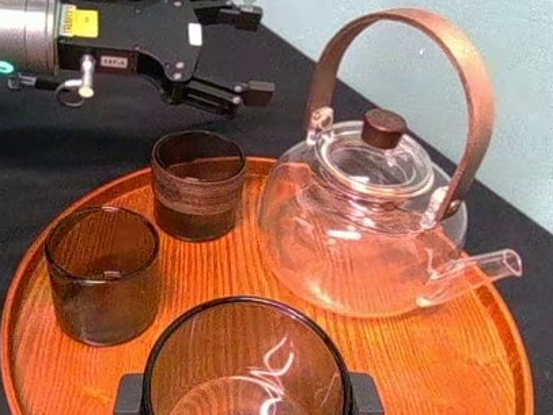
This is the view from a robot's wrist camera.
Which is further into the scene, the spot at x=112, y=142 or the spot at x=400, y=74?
spot at x=400, y=74

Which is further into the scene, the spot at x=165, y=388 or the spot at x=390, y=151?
spot at x=390, y=151

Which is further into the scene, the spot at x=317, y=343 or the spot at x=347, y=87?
spot at x=347, y=87

